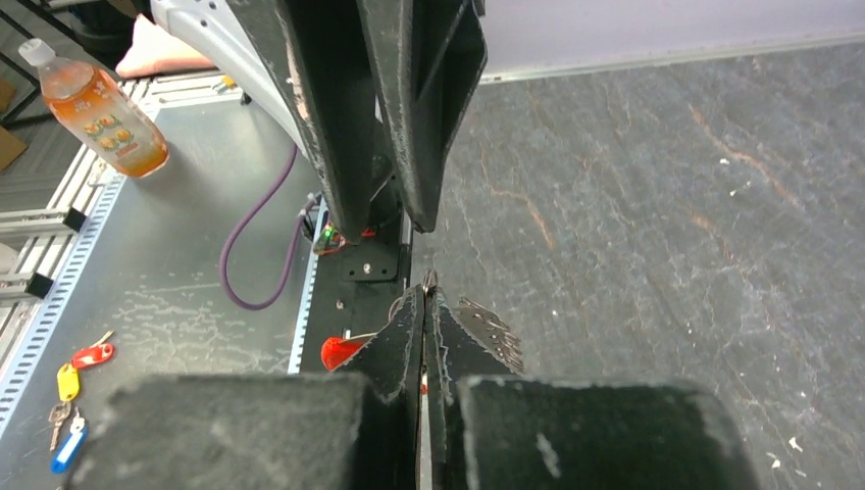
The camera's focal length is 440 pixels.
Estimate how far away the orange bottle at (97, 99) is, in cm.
57.3
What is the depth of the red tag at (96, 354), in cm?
51.0
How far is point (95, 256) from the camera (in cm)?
61.4
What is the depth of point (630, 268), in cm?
48.0
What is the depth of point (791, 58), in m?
0.591
